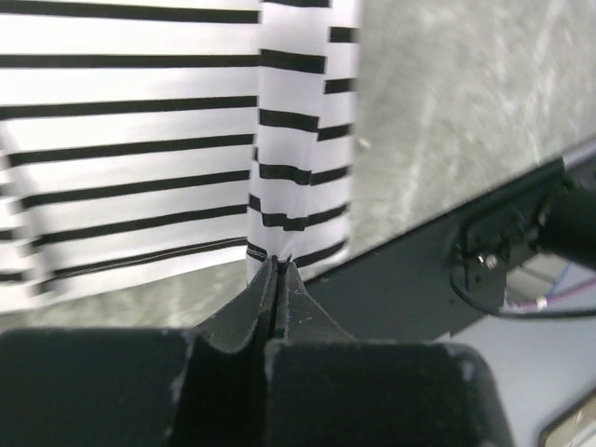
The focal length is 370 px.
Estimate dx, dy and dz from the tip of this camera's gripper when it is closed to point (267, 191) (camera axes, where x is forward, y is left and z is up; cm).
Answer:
(5.6, 1.0, 3.7)

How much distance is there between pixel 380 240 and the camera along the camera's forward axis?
0.255 metres

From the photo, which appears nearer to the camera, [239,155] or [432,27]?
[239,155]

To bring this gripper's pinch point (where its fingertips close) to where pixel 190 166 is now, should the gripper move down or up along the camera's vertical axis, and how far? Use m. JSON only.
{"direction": "up", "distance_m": 0.048}

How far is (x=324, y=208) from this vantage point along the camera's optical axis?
22.5cm

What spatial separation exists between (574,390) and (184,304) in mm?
573

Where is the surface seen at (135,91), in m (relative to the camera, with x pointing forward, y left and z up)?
(0.162, 0.072, 0.060)

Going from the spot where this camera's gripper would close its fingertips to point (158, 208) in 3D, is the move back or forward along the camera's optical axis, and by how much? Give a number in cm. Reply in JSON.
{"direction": "forward", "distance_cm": 3.6}

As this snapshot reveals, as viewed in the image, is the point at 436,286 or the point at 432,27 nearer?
the point at 432,27

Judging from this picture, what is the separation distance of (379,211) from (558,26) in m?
0.182

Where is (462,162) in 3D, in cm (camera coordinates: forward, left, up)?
(26.1, -11.9, 4.6)

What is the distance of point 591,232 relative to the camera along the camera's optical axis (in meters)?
0.269

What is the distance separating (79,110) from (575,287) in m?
0.473

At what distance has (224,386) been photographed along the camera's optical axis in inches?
1.96

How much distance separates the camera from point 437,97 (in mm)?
231

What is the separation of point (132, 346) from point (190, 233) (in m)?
0.169

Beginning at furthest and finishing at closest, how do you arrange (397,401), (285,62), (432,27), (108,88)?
(432,27), (285,62), (108,88), (397,401)

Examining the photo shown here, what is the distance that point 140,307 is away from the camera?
7.88 inches

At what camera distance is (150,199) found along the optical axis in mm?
182

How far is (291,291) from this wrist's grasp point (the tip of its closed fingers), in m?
0.043

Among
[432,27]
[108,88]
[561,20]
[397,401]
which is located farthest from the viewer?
[561,20]

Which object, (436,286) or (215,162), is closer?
(215,162)

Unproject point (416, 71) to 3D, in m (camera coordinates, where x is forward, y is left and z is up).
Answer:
(0.218, -0.072, 0.093)

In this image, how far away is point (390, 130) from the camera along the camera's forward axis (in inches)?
8.90

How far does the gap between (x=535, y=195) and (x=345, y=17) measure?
0.715ft

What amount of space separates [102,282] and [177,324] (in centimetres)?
4.9

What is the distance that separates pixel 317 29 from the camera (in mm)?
182
